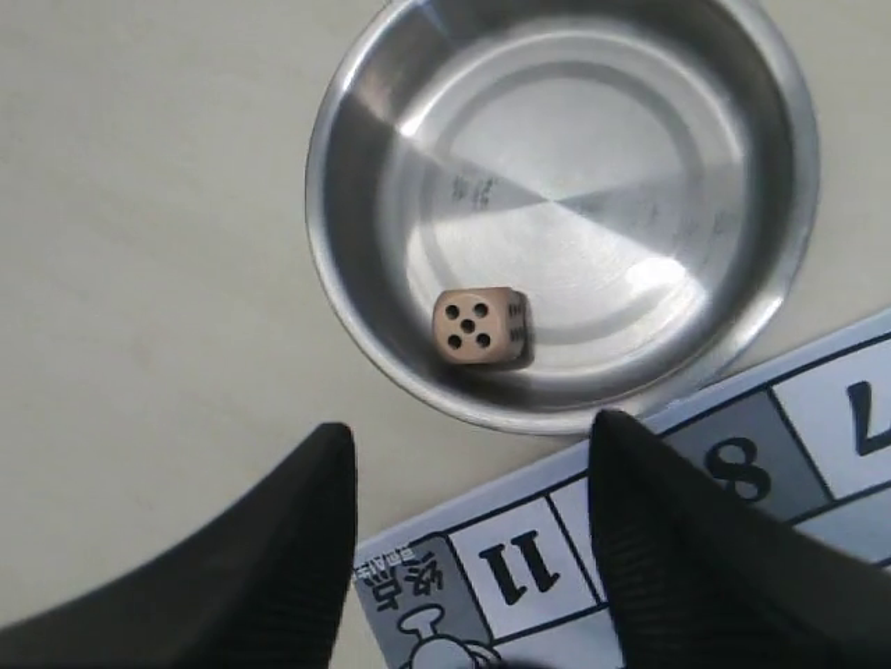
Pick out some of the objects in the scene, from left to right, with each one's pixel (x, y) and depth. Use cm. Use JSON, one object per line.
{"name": "wooden die", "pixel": [471, 326], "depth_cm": 26.3}
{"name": "numbered board game mat", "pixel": [507, 567], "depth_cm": 27.7}
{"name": "silver metal bowl", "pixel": [645, 173], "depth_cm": 27.2}

